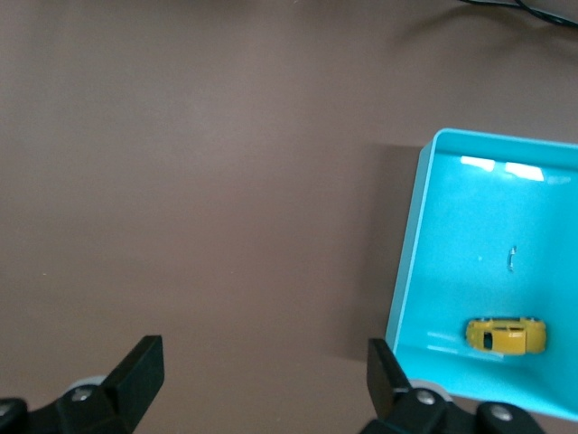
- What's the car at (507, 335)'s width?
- about 4.8 centimetres
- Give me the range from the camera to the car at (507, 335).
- about 47.3 centimetres
